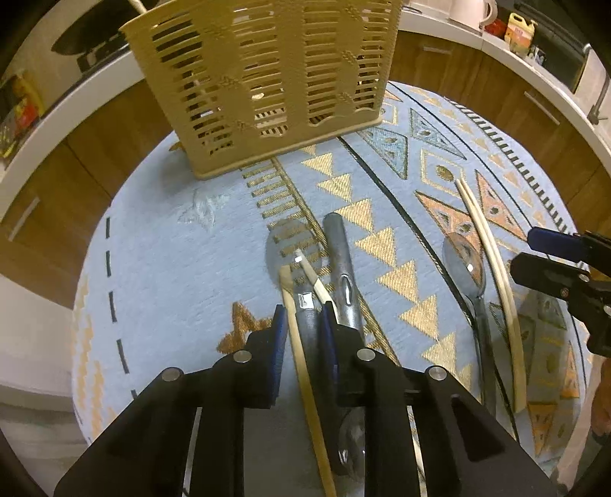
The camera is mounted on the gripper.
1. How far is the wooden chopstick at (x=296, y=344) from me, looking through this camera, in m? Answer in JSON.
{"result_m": 0.125}
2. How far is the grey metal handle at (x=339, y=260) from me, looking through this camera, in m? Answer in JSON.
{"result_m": 0.144}
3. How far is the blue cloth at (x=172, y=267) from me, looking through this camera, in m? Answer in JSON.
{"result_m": 0.148}
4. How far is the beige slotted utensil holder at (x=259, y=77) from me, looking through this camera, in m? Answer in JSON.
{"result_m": 0.117}
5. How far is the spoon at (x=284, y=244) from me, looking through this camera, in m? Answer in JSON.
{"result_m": 0.150}
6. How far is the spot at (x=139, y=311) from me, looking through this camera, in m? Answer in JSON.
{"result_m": 0.136}
